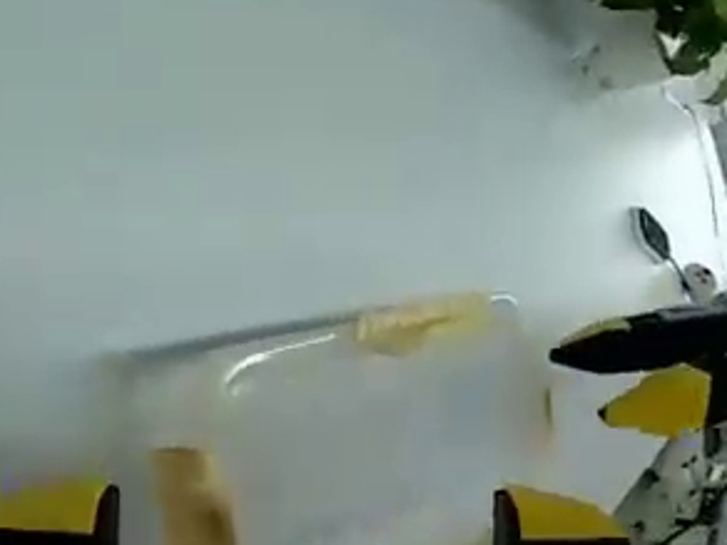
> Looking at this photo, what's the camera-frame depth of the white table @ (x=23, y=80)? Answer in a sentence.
The picture puts the white table @ (x=23, y=80) at a depth of 16.9 centimetres.
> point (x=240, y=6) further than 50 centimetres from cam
No.
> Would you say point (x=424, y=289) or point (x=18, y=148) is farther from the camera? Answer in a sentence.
Between point (x=424, y=289) and point (x=18, y=148), the greater distance from the camera belongs to point (x=424, y=289).
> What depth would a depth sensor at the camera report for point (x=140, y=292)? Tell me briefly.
The camera sees point (x=140, y=292) at a depth of 19.4 centimetres.
